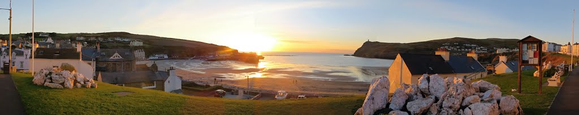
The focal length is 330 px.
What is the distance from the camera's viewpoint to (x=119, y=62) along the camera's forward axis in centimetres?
5122

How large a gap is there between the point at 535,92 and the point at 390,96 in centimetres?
954

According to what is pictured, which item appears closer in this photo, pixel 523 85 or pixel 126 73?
pixel 523 85

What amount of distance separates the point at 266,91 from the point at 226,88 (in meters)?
7.53

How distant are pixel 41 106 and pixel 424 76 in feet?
58.0

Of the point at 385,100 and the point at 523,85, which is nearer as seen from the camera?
the point at 385,100

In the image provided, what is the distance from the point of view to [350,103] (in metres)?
16.7

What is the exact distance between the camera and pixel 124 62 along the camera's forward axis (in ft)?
170

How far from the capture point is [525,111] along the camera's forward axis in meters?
13.7

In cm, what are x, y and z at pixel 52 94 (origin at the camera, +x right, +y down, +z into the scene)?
(-1288, 200, 1775)

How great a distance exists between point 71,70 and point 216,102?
47.3ft

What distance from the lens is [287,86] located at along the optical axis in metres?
58.0

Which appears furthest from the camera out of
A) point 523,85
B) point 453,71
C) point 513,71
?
point 513,71

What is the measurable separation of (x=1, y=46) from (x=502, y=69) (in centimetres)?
8412

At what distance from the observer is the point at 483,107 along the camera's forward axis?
460 inches

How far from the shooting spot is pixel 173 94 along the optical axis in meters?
21.1

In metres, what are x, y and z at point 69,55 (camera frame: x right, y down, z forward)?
(-28.56, -0.22, 42.41)

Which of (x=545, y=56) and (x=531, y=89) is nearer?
(x=531, y=89)

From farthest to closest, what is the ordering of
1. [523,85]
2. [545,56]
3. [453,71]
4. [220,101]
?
[545,56] > [453,71] > [523,85] > [220,101]

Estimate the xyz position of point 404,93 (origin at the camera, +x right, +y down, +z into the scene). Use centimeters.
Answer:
(485, 150, 1374)

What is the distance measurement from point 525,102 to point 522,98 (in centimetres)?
105

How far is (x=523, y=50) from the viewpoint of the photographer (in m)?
19.3

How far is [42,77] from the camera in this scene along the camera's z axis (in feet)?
68.2
